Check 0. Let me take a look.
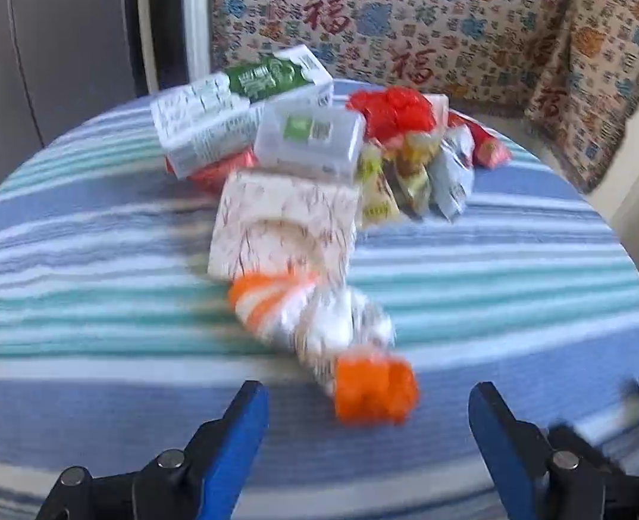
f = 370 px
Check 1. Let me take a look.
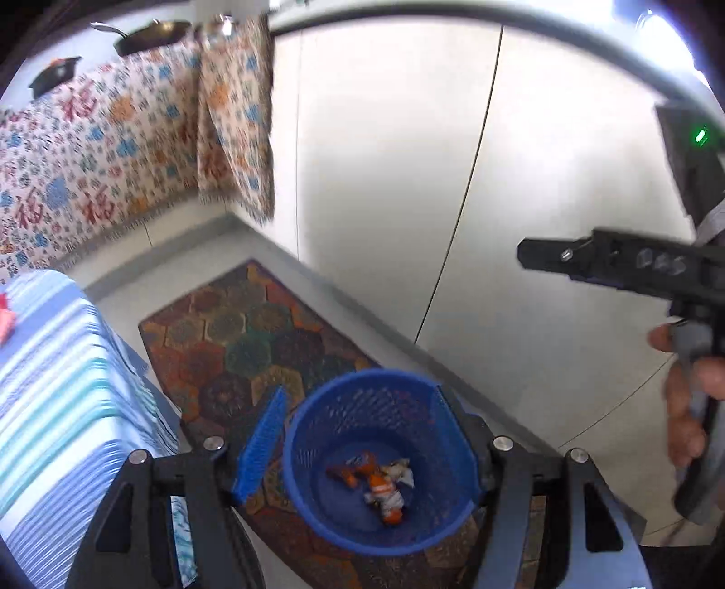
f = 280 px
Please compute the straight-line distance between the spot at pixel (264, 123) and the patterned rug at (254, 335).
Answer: 56.7 cm
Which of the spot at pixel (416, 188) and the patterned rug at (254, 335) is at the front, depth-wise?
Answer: the spot at pixel (416, 188)
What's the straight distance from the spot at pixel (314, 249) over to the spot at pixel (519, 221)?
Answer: 51.0 cm
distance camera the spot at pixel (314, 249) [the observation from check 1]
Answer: 70.6 cm
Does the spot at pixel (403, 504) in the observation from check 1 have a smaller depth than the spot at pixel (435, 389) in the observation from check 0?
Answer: no
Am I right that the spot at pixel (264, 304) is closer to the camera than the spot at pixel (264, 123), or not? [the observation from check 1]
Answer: no
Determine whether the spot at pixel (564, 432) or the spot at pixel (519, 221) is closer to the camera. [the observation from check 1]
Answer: the spot at pixel (519, 221)
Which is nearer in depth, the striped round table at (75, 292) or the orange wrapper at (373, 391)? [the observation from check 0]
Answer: the orange wrapper
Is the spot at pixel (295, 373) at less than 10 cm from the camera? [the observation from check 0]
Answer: no
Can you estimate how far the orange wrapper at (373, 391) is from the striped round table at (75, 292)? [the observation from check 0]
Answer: 21.2 cm
